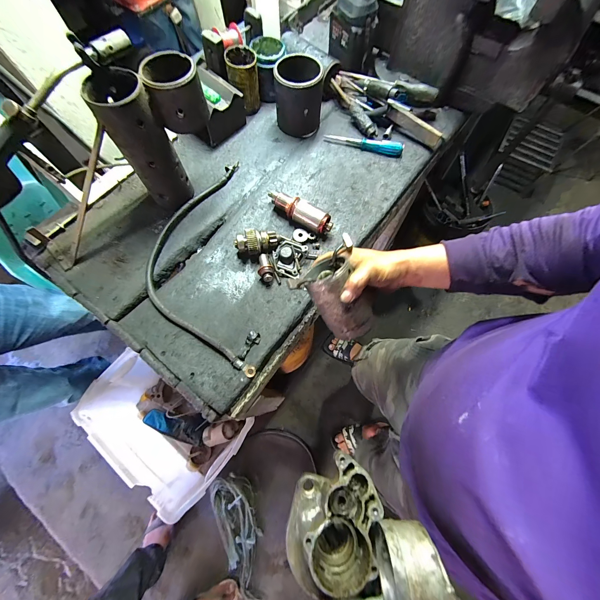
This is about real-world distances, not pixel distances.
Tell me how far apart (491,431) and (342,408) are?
104.1 centimetres

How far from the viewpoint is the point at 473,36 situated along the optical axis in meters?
0.582

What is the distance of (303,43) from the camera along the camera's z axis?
69.5 cm

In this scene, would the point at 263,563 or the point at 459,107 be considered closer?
the point at 459,107

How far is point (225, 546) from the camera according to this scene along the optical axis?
1.051 meters

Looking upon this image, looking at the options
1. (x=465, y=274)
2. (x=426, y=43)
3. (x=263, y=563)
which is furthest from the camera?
(x=263, y=563)

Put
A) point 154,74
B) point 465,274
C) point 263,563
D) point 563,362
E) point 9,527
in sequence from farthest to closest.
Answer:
point 9,527 > point 263,563 > point 154,74 > point 465,274 > point 563,362

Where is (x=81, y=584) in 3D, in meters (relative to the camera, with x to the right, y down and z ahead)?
(-1.015, 1.317, 1.222)

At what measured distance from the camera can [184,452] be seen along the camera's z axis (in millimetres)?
1148

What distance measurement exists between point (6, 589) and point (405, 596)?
2.026m

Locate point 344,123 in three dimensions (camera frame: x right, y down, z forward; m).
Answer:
(0.118, -0.469, 0.699)

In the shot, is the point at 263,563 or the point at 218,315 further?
the point at 263,563

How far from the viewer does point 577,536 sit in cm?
17.8

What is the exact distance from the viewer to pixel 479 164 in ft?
4.972

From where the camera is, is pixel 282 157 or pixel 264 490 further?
pixel 264 490

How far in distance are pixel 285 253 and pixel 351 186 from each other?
249 mm

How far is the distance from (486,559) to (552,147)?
2.111 metres

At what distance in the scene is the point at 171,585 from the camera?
972 millimetres

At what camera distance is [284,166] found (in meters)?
0.656

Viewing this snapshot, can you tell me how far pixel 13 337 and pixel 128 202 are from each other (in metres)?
0.514

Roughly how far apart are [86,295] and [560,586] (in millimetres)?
723

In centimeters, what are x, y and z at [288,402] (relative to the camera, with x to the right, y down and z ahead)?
(-5.6, 49.4, 126.6)

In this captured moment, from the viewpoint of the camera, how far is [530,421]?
0.217m
